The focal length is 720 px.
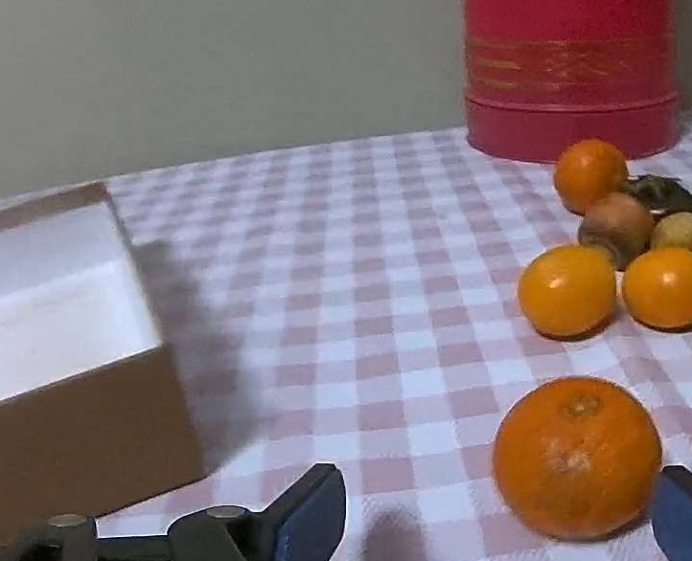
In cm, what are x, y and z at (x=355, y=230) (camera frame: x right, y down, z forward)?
(0.5, -2.6, 38.0)

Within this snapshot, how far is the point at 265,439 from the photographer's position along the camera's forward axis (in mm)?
225

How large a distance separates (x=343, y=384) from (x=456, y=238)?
0.13 meters

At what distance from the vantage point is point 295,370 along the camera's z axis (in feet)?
0.86

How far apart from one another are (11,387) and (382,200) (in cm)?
23.3

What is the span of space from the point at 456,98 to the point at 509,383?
38.6 centimetres

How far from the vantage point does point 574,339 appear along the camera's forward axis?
0.25 m

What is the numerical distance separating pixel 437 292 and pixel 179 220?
0.656ft

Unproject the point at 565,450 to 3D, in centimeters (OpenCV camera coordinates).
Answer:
(4.9, 3.9, 15.5)

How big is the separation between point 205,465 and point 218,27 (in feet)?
1.40

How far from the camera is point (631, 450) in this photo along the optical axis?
15.4cm

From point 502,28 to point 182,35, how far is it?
26.8cm

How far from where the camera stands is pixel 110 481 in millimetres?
198

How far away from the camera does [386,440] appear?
217 mm

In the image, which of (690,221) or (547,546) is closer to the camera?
(547,546)

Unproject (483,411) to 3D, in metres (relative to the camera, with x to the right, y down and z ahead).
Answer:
(0.043, 0.042, 0.223)

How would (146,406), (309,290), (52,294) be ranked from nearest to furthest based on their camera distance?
(146,406) < (309,290) < (52,294)

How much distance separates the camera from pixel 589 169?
1.113 feet

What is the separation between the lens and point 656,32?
16.10 inches

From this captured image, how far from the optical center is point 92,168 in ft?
1.97

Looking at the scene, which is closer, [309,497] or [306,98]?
[309,497]

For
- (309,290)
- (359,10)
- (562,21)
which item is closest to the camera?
(309,290)

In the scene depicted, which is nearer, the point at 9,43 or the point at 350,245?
the point at 350,245
